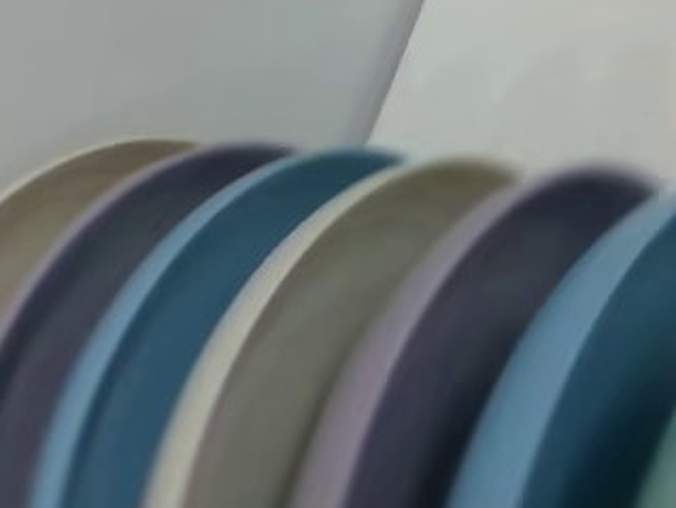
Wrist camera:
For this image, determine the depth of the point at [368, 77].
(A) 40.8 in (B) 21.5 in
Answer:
(B) 21.5 in
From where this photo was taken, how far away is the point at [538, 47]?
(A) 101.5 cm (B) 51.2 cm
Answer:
(B) 51.2 cm
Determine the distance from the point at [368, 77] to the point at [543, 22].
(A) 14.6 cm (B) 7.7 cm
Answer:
(B) 7.7 cm
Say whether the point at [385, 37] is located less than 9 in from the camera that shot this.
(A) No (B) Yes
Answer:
(A) No
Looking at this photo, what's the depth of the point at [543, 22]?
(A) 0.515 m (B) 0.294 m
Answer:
(A) 0.515 m
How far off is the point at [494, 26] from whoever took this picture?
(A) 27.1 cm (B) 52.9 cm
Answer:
(B) 52.9 cm
